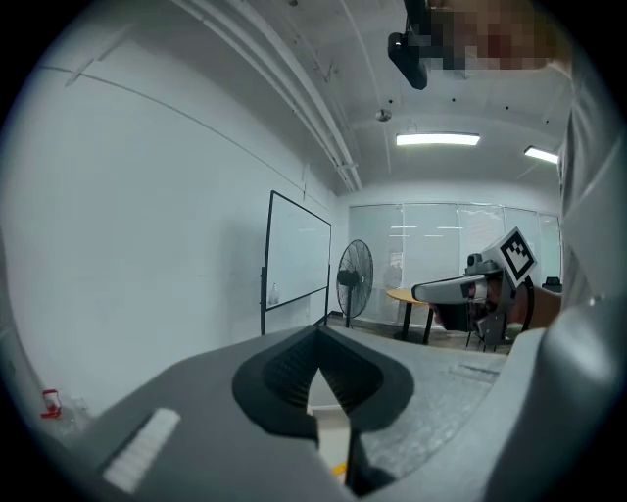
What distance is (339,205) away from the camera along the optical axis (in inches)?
118.00

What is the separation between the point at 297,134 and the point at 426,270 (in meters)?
3.02

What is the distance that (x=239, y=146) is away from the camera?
1002mm

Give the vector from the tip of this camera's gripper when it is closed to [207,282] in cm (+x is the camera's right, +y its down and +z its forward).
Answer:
(-73.7, 15.8, 75.7)

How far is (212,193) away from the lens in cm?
86.5

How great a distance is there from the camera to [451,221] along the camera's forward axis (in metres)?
2.13

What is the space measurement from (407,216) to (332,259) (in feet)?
5.35

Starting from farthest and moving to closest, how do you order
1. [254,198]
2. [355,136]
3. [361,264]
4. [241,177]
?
[355,136], [361,264], [254,198], [241,177]

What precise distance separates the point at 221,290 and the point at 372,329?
244.3cm

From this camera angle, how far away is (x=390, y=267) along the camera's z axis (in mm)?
2530

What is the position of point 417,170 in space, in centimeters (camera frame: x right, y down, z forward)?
(208.8, -165.4, 241.1)

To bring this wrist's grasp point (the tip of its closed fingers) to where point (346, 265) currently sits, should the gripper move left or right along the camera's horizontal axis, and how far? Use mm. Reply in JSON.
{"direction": "right", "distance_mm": 314}

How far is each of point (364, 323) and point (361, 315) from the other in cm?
16.9

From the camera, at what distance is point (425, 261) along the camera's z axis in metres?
2.28

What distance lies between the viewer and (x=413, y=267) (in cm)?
236.1

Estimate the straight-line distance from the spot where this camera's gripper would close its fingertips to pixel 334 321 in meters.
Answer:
2.81

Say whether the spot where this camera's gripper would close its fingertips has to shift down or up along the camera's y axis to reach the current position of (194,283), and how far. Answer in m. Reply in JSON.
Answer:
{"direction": "down", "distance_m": 0.153}

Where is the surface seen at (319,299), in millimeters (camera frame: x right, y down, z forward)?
(89, 792, 2380)

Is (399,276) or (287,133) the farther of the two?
(399,276)

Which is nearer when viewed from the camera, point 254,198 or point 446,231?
point 254,198

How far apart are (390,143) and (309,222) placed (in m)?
2.47

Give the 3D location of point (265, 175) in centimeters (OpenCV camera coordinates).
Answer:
(-47.5, -73.8, 128.9)

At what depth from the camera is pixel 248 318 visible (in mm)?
1161

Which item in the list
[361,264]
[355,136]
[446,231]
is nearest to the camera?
[361,264]

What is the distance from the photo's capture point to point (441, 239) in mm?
2188

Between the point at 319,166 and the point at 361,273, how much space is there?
196.2 cm
